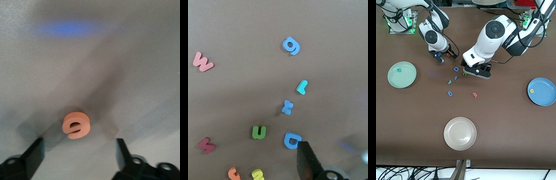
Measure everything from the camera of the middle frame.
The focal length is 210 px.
[INFO] remaining end effector advance to the orange curved letter @ (234, 174): 0.209 m
[INFO] claw tip to the dark red letter @ (206, 145) distance: 0.232 m
[INFO] pre-approach TCP alignment for the orange curved letter @ (234, 174): 0.019 m to the left and 0.158 m down
